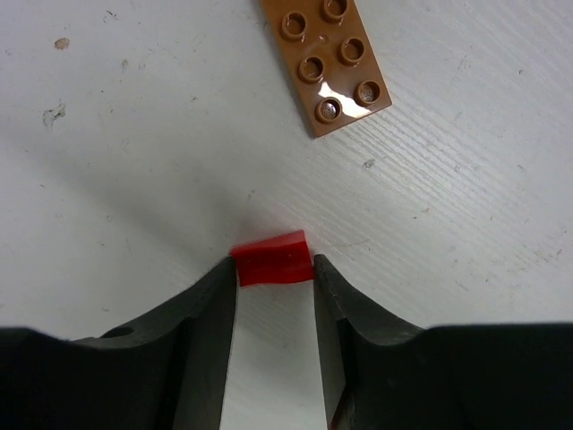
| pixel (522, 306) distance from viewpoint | 161 mm |
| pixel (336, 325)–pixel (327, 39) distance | 103 mm |
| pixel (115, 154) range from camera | 143 mm |
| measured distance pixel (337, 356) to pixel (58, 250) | 132 mm |
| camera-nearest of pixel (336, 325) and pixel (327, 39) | Pixel (336, 325) |
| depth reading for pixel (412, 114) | 144 mm |
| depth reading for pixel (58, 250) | 149 mm |
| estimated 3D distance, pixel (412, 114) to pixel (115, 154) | 122 mm |
